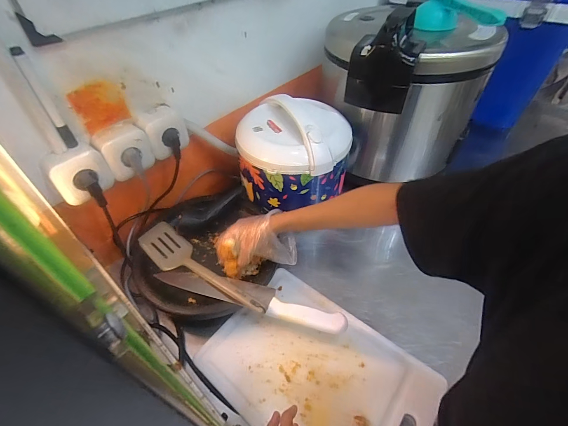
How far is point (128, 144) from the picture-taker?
1.624 ft

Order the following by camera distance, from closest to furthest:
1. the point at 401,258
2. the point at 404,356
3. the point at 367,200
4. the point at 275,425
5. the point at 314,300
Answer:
the point at 275,425
the point at 367,200
the point at 404,356
the point at 314,300
the point at 401,258

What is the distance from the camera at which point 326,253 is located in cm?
67.6

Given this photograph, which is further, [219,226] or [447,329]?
[219,226]

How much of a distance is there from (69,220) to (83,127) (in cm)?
19.0

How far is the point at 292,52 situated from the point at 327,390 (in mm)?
877

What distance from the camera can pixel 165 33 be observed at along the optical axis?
19.27 inches

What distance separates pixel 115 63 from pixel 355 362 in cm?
63.0

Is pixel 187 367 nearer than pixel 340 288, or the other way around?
pixel 187 367

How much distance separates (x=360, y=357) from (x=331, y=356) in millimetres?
48

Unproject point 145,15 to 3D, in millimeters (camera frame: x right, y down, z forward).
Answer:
(-223, -318, 454)

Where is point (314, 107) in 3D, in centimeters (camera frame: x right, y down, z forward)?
(6.6, -23.0, 63.9)

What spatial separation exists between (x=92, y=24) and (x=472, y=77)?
2.129ft

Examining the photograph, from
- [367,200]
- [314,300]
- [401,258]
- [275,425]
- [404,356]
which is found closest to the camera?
[275,425]

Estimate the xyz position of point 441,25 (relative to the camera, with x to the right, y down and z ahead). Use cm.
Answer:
(31.3, -37.6, 59.4)

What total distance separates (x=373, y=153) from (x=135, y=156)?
517 millimetres

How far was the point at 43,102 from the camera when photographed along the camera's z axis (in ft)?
1.326

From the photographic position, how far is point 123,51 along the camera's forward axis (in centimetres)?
45.7

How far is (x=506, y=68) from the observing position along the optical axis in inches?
29.02

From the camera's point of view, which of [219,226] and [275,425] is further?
[219,226]

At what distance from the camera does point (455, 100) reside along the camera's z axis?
1.956 ft

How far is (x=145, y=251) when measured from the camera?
596 millimetres

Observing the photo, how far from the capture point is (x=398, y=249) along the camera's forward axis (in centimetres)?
67.0
